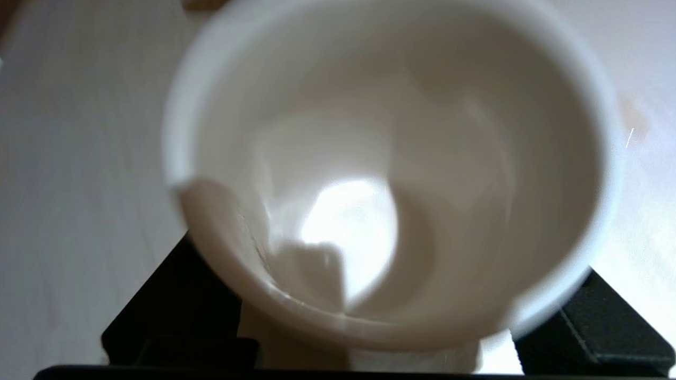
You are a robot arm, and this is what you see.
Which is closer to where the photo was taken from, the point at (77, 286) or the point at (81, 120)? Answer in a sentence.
Weighing the point at (77, 286) against the point at (81, 120) for camera distance, the nearer is the point at (77, 286).

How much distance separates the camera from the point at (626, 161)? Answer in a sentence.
The range from the camera to the point at (626, 161) is 19.3 cm.

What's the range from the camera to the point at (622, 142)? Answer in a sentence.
In this image, the depth of the point at (622, 142) is roughly 19.9 cm.

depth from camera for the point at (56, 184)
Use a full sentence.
The camera's distance to the point at (56, 184) comes out to 19.3 cm.

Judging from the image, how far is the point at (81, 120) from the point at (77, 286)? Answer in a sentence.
The point at (81, 120) and the point at (77, 286) sit about 10.4 cm from each other.

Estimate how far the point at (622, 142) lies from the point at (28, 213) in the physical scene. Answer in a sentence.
A straight line from the point at (28, 213) to the point at (622, 142) would be 33.7 cm long.

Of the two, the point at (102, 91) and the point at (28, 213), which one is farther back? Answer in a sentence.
For the point at (102, 91) versus the point at (28, 213), the deeper object is the point at (102, 91).

